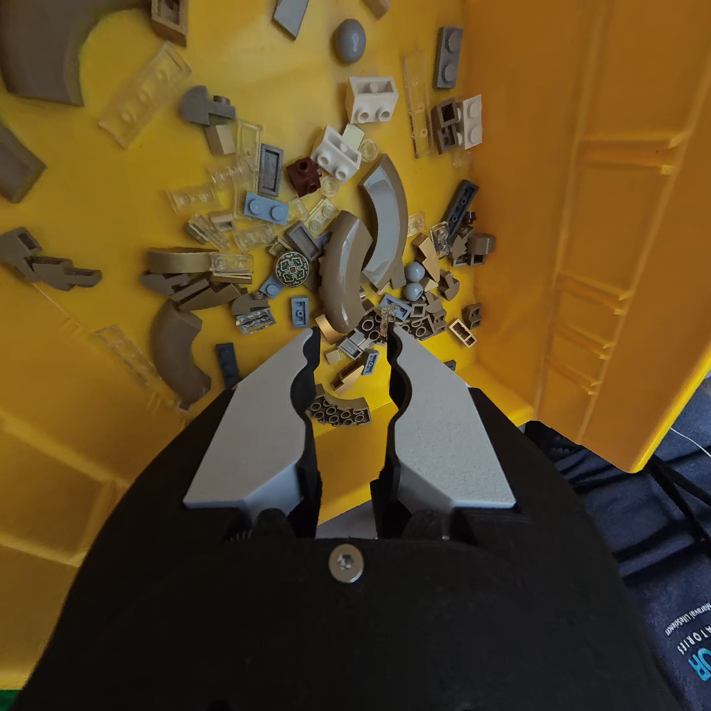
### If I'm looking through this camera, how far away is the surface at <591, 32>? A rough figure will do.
8 centimeters.

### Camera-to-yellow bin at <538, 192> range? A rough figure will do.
11 centimeters.

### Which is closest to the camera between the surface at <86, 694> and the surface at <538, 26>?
The surface at <86, 694>.

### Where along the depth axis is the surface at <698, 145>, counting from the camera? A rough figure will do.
7 centimeters.

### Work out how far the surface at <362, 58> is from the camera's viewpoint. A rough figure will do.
10 centimeters.

